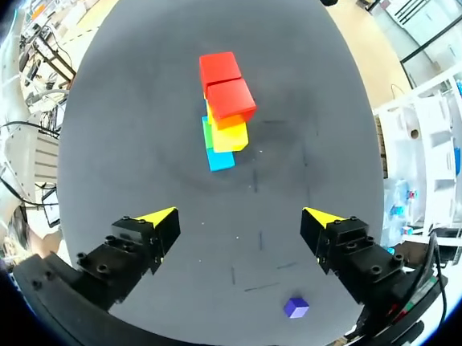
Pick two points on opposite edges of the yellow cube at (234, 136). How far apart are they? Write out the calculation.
Actual size ≈ 3.1 cm
Opposite edges: (212, 136), (247, 136)
Apparent size = 247 - 212 = 35 px
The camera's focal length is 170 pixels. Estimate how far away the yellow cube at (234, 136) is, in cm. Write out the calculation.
Distance = focal length * actual size / apparent size = 170 * 3.1 / 35 = 15.1 cm
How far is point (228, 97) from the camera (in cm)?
12.3
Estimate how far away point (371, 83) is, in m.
1.310
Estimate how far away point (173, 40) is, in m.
0.252
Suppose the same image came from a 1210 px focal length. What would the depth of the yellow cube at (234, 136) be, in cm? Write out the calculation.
Distance = focal length * actual size / apparent size = 1210 * 3.1 / 35 = 107.2 cm
